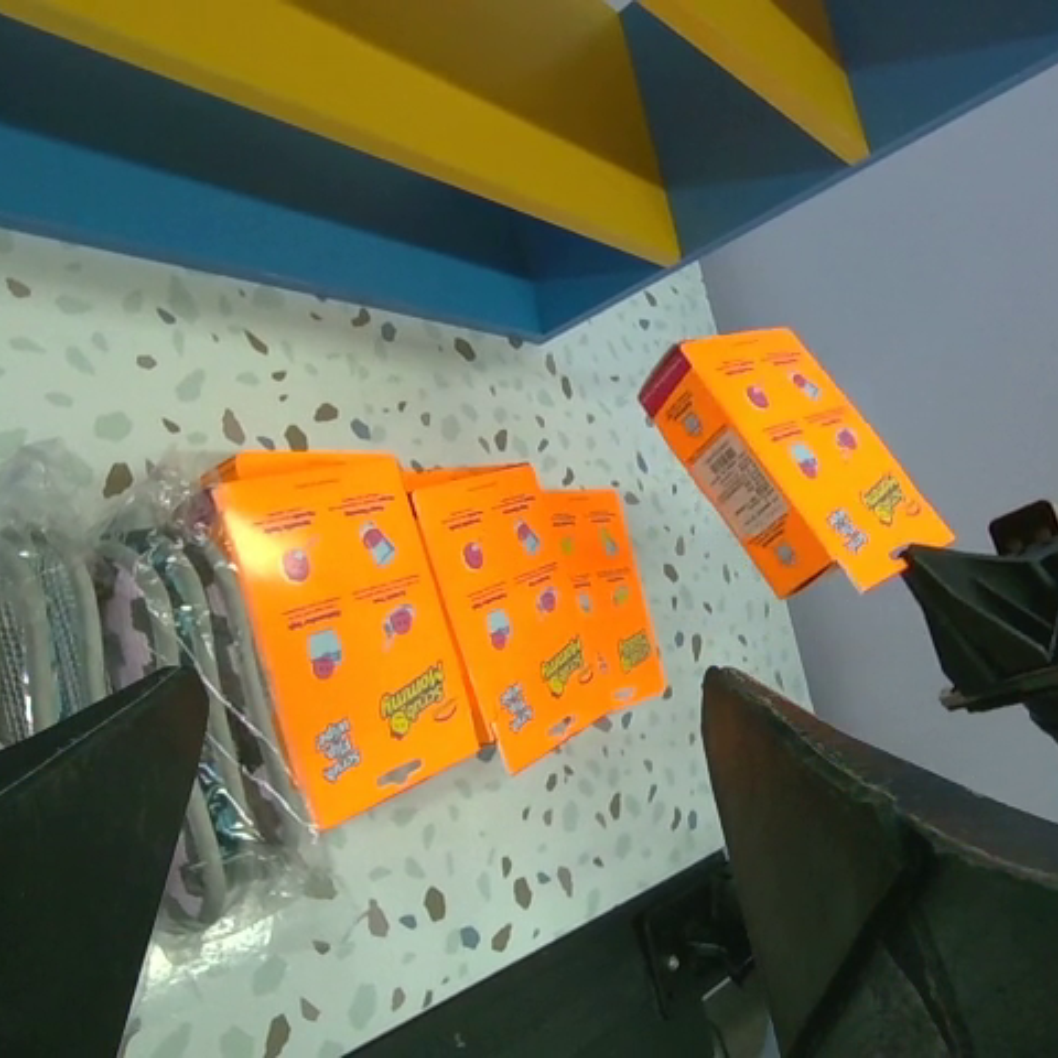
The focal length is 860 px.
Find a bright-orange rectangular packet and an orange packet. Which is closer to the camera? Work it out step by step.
Bright-orange rectangular packet: at (486, 523), depth ≈ 46.4 cm
Orange packet: at (373, 706), depth ≈ 38.5 cm
Depths: 38.5 < 46.4
Closer to the camera: orange packet
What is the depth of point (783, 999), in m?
0.108
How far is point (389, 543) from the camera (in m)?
0.412
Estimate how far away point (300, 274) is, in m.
0.516
